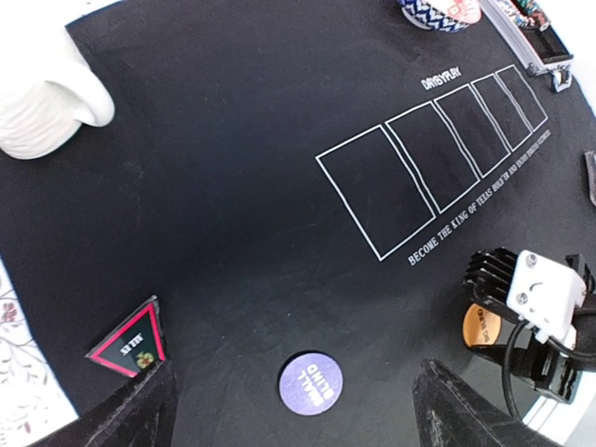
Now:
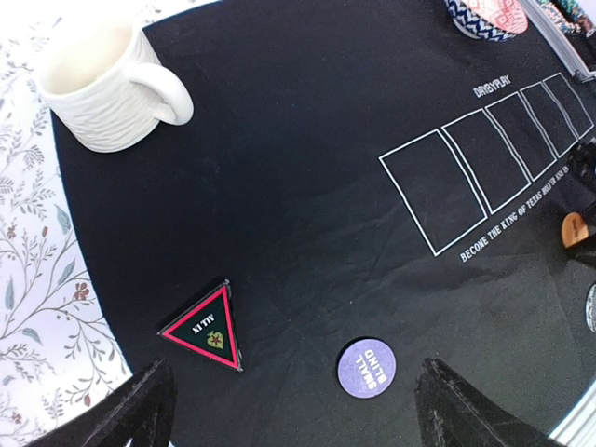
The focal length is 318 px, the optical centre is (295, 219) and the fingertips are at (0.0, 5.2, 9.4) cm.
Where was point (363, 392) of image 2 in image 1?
[309, 409]
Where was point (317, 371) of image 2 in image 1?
[257, 389]
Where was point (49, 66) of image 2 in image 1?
out of view
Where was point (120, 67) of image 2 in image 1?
[34, 66]
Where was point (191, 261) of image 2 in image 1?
[116, 276]
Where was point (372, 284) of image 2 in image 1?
[311, 294]
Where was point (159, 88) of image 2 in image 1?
[75, 90]
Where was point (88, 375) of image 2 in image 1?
[25, 402]
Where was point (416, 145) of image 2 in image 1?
[357, 142]
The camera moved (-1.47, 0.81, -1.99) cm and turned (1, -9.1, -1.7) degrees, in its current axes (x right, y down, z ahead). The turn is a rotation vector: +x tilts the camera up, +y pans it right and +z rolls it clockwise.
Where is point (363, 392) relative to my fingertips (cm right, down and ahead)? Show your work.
In image 1: (309, 409)
Lens distortion: too large to triangulate
Depth ~ 21.6 cm
Right of the camera ~ 5.3 cm
Down from the camera ~ 13.3 cm
From the fingertips = (right, down, depth) - fingertips = (5.3, 13.3, 21.6) - (0.0, 5.2, 9.4) = (5.3, 8.1, 12.2) cm
Between the fingers? no
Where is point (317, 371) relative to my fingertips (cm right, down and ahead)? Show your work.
In image 1: (257, 389)
Lens distortion: too large to triangulate
Depth ~ 21.9 cm
Right of the camera ~ 1.6 cm
Down from the camera ~ 11.3 cm
From the fingertips = (right, down, depth) - fingertips = (1.6, 11.3, 21.9) - (0.0, 5.2, 9.4) = (1.6, 6.1, 12.5) cm
Between the fingers? no
